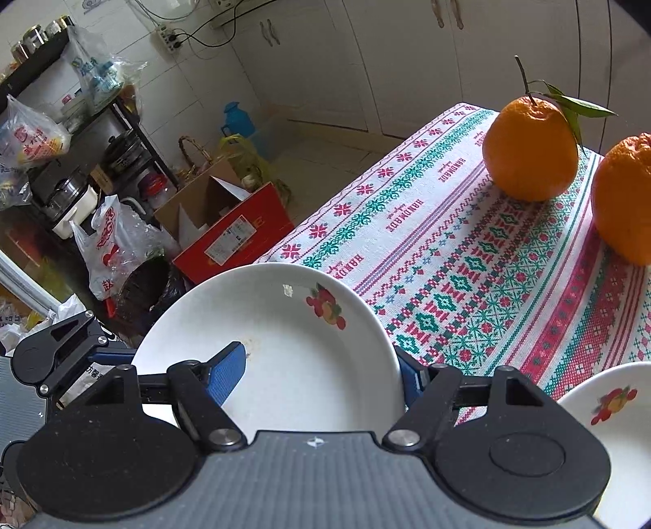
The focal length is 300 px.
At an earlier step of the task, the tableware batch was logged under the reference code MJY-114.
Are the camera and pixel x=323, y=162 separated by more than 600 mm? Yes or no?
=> Yes
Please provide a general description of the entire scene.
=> A black and grey gripper with blue pads is positioned near a white plate decorated with a fruit motif, while part of a second plate is visible at the right. Two oranges, one with a stem and leaves, rest on a patterned cloth. In the background are white cabinets, a tiled wall, cluttered shelves with plastic bags, and a red cardboard box.
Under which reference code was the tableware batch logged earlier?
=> Reference code MJY-114.
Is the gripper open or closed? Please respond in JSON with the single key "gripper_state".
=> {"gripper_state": "open"}
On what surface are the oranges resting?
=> A patterned tablecloth.
